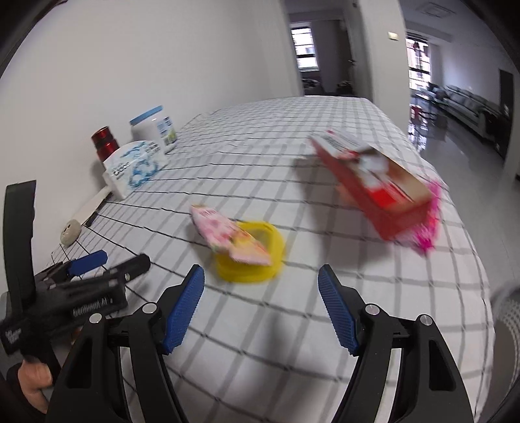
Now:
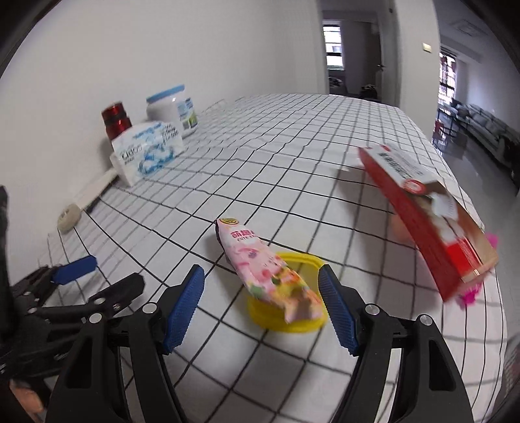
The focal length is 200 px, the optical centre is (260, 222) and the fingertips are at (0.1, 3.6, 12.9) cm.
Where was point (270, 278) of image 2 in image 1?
[227, 238]
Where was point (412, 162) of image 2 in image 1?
[352, 138]
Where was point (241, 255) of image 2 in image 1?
[207, 226]
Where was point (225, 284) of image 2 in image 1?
[200, 255]
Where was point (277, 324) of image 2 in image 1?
[237, 275]
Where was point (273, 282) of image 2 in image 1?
[230, 241]
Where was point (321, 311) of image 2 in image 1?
[270, 260]
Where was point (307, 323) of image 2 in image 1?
[261, 272]
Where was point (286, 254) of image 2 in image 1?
[246, 225]
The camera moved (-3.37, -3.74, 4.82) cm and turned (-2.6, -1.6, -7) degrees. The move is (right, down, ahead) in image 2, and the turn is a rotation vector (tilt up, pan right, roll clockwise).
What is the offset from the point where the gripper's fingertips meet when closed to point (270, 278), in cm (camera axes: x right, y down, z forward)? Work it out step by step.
In image 1: (227, 238)
Lens distortion: small
With the camera's turn undone = (227, 238) rotated by (2.6, 1.6, 7) degrees = (232, 225)
Shift in y = 225 - 278 = -53 px
Pixels from centre = 225 - 222 = 3 px
Depth = (focal length · move down - pixels from centre · move ahead) / shift = (200 · (-3.74) - 3 · 4.82) / (-53) = (-748 - 14.46) / (-53) = -762.46 / (-53) = 14.4 cm
Right of the camera ≈ 0.7 cm
Down from the camera ≈ 4.2 cm
From the fingertips = (right, down, depth) - fingertips = (0.7, 4.2, 14.4) - (0.1, 3.6, 12.9) = (0.6, 0.6, 1.5) cm
Would closing now pinch that exact spot? maybe
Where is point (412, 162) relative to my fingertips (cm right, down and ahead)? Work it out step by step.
In image 1: (352, 138)
Lens distortion: too large to triangulate
Depth ≈ 17.4 cm
Right of the camera ≈ 17.6 cm
Down from the camera ≈ -6.8 cm
From the fingertips = (right, down, depth) - fingertips = (17.6, -6.8, 17.4) - (0.1, 3.6, 12.9) = (17.5, -10.4, 4.5) cm
Would closing now pinch that exact spot? no
